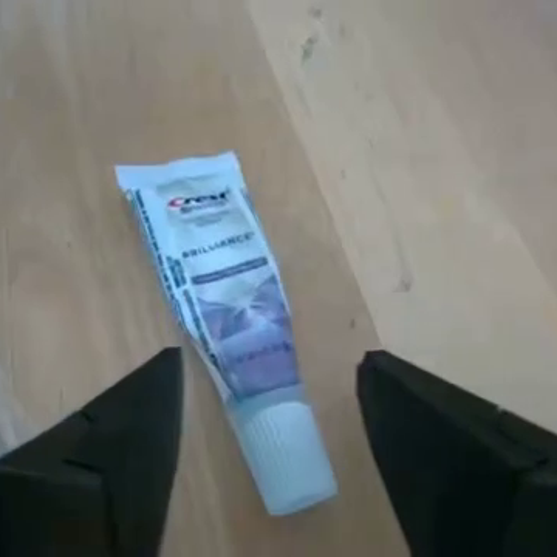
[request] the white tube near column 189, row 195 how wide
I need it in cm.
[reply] About 2.5 cm
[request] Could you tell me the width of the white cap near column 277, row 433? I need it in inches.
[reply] About 0.7 in
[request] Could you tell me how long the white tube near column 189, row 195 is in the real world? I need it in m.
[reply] About 0.097 m
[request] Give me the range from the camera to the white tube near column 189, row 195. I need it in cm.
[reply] About 14.0 cm
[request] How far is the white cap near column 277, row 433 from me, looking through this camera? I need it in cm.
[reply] About 11.4 cm
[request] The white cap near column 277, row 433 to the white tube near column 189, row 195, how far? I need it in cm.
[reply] About 6.7 cm
